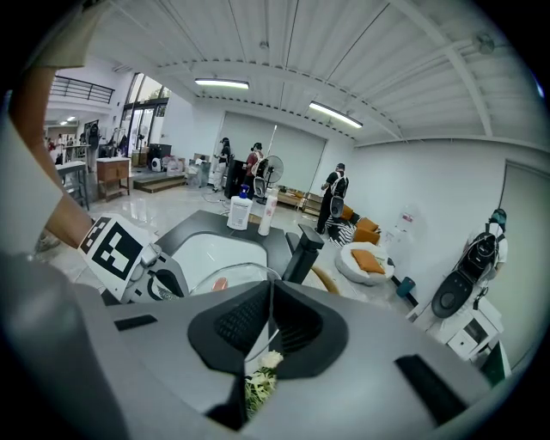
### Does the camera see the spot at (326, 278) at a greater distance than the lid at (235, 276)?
Yes.

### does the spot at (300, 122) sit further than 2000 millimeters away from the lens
Yes.

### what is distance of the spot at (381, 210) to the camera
238.6 centimeters or so.

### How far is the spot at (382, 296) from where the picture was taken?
It's about 136.0 centimeters away.

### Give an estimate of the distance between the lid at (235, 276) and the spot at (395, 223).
Best guess: 267.2 centimeters.

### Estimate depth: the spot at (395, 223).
Depth: 182.2 centimeters.

